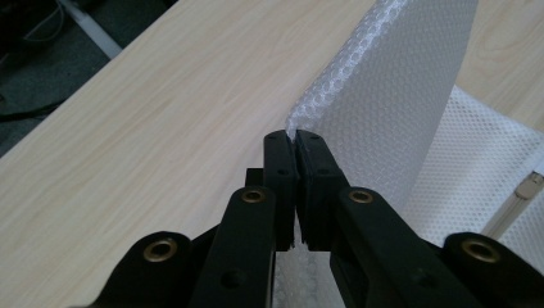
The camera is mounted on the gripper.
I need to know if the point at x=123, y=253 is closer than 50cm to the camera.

yes

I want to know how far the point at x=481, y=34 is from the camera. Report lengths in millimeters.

282mm

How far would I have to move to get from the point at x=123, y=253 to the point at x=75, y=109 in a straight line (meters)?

0.191m

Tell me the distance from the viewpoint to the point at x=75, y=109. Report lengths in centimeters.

33.4cm

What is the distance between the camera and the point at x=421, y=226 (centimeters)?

22.7cm

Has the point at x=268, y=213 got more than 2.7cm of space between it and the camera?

yes

